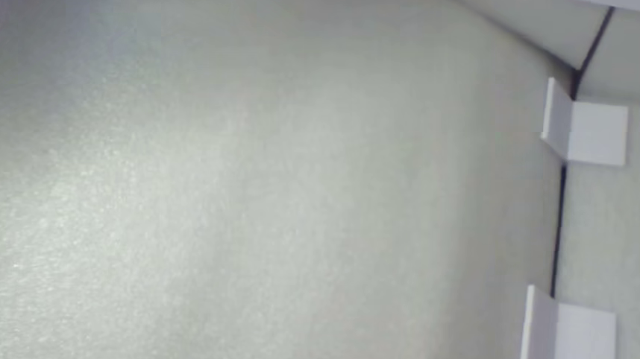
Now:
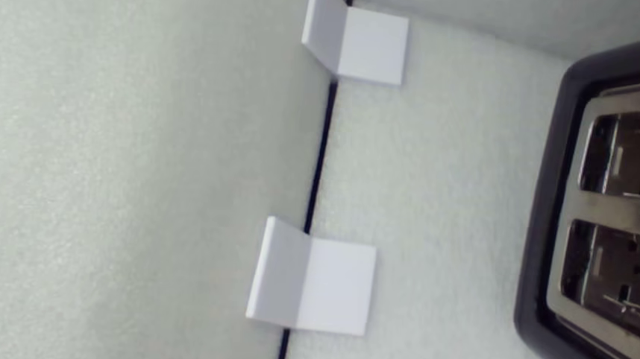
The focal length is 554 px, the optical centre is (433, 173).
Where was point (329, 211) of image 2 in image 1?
[570, 279]
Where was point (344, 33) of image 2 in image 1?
[571, 124]
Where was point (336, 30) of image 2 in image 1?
[565, 123]
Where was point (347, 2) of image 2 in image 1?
[572, 98]
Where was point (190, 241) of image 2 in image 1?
[481, 306]
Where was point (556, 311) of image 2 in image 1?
out of view
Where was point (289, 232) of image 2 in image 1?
[543, 298]
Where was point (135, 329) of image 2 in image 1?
out of view
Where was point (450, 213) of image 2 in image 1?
out of view
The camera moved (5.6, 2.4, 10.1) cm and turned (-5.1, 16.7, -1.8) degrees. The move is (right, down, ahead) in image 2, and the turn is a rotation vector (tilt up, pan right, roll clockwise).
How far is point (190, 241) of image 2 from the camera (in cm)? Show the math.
Same point in image 1: (481, 306)
Lens distortion: small
Without the rotation = (481, 306) rotated by (5.1, -16.7, 1.8) degrees = (315, 255)
Disparity in x = 315 - 190 = 125 px
Pixels from centre = 315 - 433 = -118 px
Depth = (focal length * move right - pixels from centre * move ahead) / disparity = (554 * 5.6 - (-118) * 10.1) / 125 = (3102.4 - (-1191.8)) / 125 = 4294.2 / 125 = 34.4 cm
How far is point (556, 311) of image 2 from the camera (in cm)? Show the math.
Same point in image 1: out of view, so can't triangulate
Depth by eye ~ 38.2 cm
